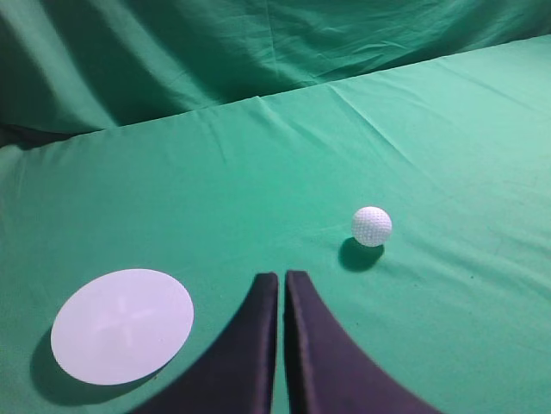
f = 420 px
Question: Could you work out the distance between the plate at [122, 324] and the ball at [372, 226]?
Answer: 0.246 metres.

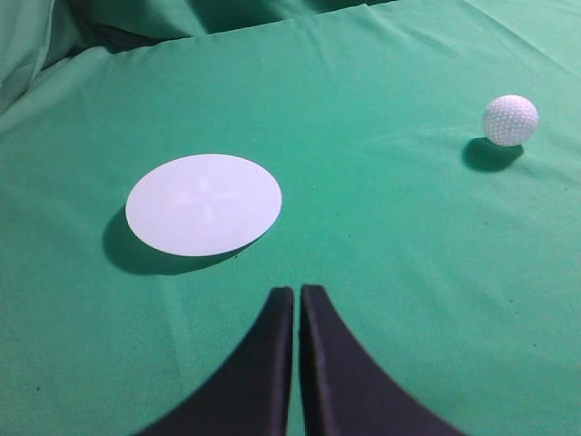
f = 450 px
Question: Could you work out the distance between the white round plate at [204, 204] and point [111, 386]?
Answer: 0.145 metres.

